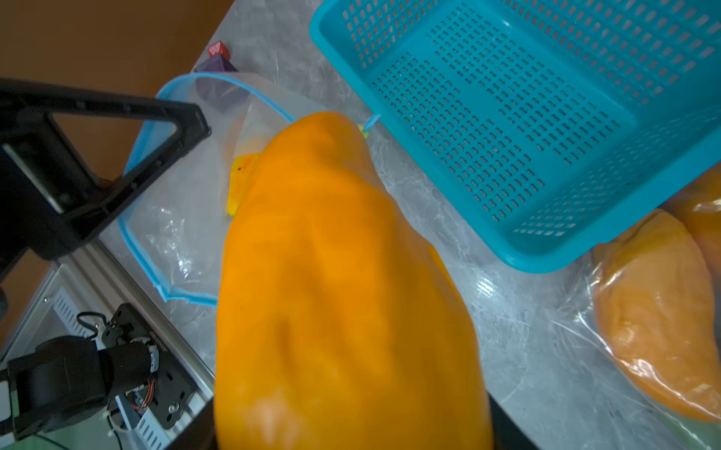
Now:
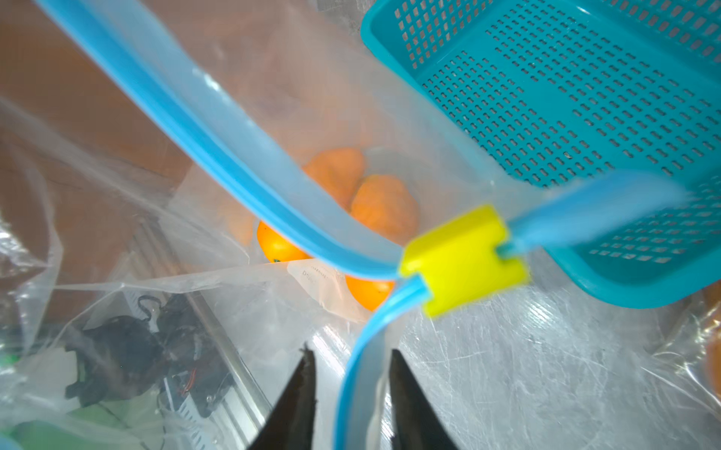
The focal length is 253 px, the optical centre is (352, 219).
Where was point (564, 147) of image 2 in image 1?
[492, 142]
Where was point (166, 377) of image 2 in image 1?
[118, 395]
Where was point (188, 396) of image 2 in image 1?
[147, 411]
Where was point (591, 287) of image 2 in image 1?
[510, 259]
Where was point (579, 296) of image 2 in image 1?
[507, 268]
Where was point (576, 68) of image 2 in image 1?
[500, 73]
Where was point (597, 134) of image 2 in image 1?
[517, 131]
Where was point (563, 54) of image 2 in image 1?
[490, 60]
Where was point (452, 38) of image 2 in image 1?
[397, 40]
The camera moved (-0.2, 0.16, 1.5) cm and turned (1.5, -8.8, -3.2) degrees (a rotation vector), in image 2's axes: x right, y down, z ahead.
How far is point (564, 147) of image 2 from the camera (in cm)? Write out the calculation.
In image 1: (492, 142)
Lens distortion: small
Corrected for the turn = (492, 142) rotated by (-1.5, 8.8, 3.2) degrees = (551, 151)
Shift in x = 551 - 564 = -13 px
Pixels from centre = 551 - 352 = 199 px
Depth = (focal length · move right - pixels from centre · move ahead) / shift = (253 · (-0.2) - 199 · 1.5) / (-13) = (-50.6 - 298.5) / (-13) = -349.1 / (-13) = 26.9 cm
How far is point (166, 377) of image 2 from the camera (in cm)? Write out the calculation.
In image 1: (118, 395)
Lens distortion: small, but non-square pixels can throw off triangulation
Depth ≈ 38.1 cm
